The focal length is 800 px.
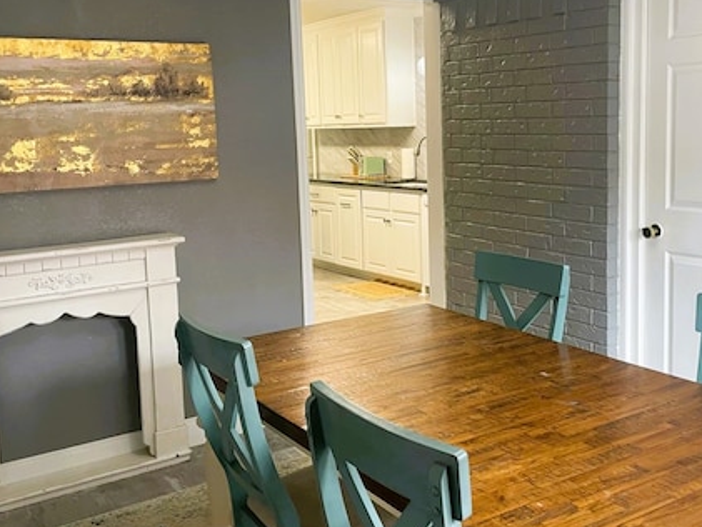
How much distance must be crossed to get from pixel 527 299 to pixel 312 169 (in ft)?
15.5

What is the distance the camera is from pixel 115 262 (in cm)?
329

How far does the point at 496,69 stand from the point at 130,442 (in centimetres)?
241

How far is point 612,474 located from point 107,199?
2.57m

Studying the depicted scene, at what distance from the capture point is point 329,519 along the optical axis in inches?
57.0

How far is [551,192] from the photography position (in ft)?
11.9

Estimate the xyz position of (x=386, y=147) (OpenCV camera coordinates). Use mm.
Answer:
(322, -1056, 7277)

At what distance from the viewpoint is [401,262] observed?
655 cm

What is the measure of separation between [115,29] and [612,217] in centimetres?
222

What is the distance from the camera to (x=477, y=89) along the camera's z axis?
4.00m

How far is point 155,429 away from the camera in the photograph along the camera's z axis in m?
3.49

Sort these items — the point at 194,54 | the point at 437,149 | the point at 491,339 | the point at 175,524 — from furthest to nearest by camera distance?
the point at 437,149 > the point at 194,54 > the point at 175,524 > the point at 491,339

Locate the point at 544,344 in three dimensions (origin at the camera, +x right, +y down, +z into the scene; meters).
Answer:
(0.56, 0.23, 2.28)

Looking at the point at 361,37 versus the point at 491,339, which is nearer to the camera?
the point at 491,339

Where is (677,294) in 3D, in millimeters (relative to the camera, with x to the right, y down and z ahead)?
(1369, 130, 3270)

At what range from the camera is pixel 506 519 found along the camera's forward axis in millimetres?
1282

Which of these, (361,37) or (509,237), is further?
(361,37)

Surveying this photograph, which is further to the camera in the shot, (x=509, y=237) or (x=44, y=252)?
(x=509, y=237)

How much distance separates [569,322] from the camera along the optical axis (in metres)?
3.63

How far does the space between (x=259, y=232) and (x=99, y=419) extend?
107 centimetres

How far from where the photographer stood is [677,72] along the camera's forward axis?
3.15 metres

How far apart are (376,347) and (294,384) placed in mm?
363

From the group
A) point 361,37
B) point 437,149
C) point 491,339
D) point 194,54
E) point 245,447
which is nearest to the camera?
point 245,447
